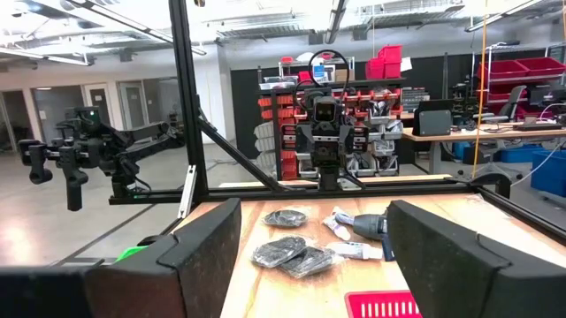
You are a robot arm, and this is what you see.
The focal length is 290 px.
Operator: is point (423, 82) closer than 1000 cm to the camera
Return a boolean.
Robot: True
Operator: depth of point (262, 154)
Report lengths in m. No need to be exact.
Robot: 2.90
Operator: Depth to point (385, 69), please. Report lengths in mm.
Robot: 2232
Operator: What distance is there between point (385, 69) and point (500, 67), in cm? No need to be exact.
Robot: 312
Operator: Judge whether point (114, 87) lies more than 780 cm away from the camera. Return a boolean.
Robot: False
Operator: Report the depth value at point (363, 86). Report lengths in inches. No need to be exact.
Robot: 89
